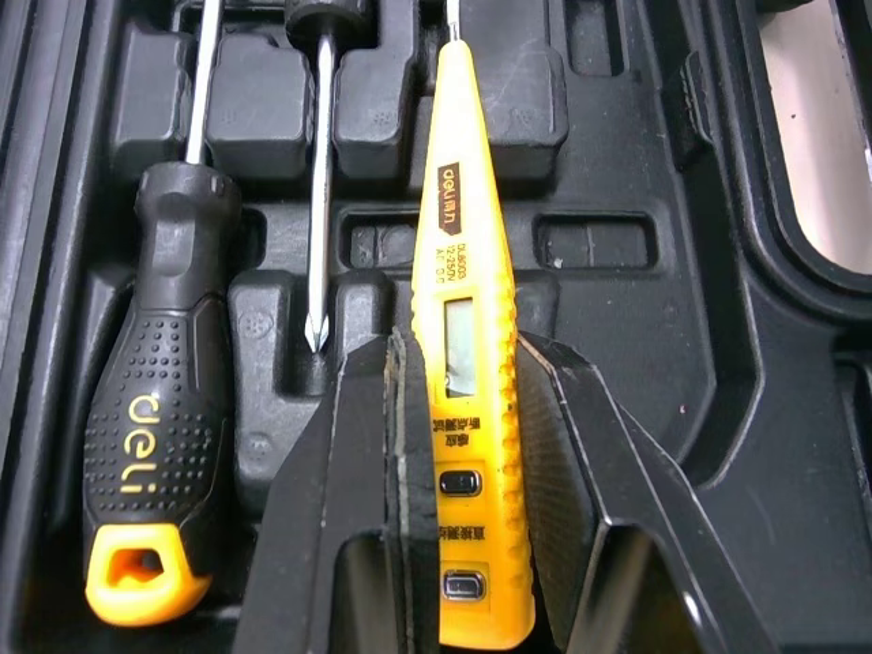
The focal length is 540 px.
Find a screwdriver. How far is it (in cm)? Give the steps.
Location: (465, 327)
Edges: (413, 328), (514, 322)
Size in pixels = √((514 − 413)² + (328 − 322)²) = 101 px
Actual size ≈ 1.8 cm
Depth = focal length × actual size / size in pixels = 540 × 1.8 / 101 = 9.6 cm
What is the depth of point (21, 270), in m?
0.098
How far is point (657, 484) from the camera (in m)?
0.061
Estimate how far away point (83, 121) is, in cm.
10.8
